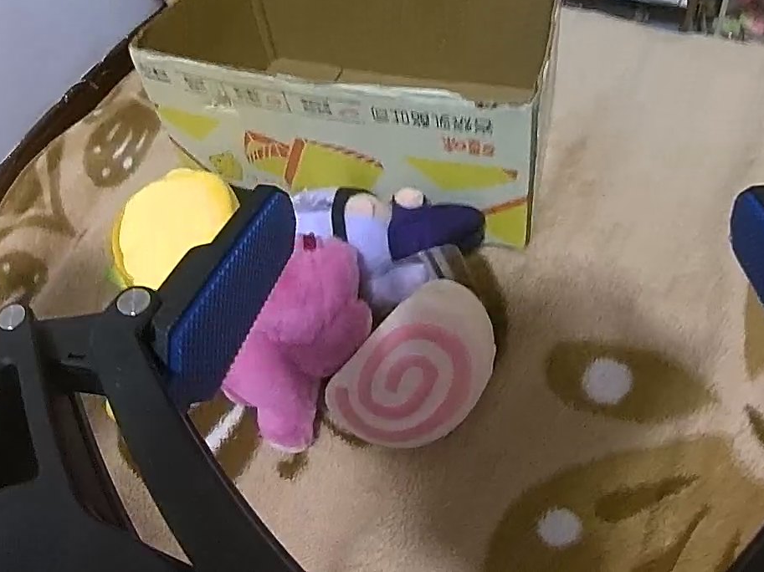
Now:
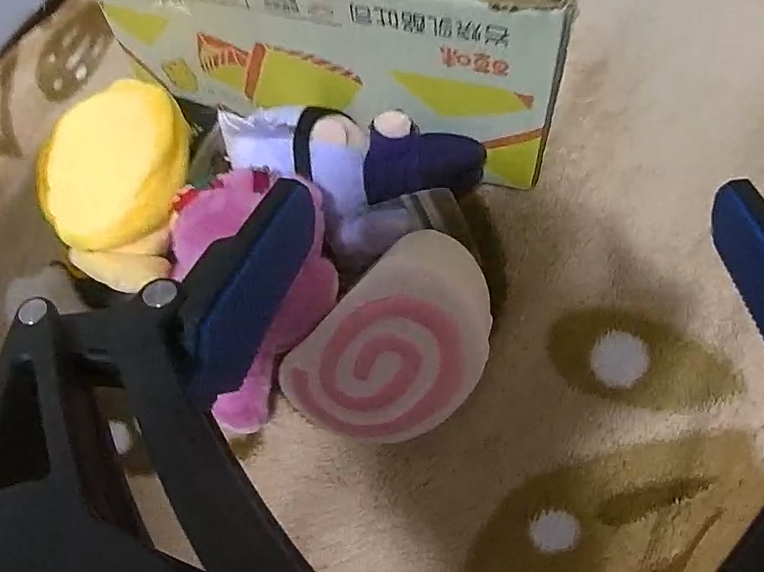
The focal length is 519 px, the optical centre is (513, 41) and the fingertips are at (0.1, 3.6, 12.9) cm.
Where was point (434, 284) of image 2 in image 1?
[448, 317]
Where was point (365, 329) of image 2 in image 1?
[393, 350]
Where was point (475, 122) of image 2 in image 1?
[473, 194]
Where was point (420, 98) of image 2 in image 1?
[429, 177]
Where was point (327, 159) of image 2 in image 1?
[359, 226]
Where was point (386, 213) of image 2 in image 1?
[408, 268]
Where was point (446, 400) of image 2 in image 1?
[458, 407]
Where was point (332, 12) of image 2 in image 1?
[357, 114]
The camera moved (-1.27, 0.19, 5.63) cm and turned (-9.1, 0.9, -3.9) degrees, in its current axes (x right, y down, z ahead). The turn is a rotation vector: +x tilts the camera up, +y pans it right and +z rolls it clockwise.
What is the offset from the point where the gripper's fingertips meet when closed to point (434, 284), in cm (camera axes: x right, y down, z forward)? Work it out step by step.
In image 1: (448, 317)
Lens distortion: too large to triangulate
Depth ≈ 14.5 cm
Right of the camera ≈ -2.4 cm
Down from the camera ≈ 7.5 cm
Offset = (right, down, depth) - fingertips = (-2.4, 7.5, 14.5) - (0.1, 3.6, 12.9) = (-2.5, 3.9, 1.6) cm
Is that point where the fingertips would close? no
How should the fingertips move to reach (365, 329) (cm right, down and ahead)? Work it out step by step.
In image 1: (393, 350)
Lens distortion: too large to triangulate
Depth ≈ 14.1 cm
Right of the camera ≈ -4.7 cm
Down from the camera ≈ 9.2 cm
Offset = (right, down, depth) - fingertips = (-4.7, 9.2, 14.1) - (0.1, 3.6, 12.9) = (-4.8, 5.6, 1.2) cm
Is that point where the fingertips would close? no
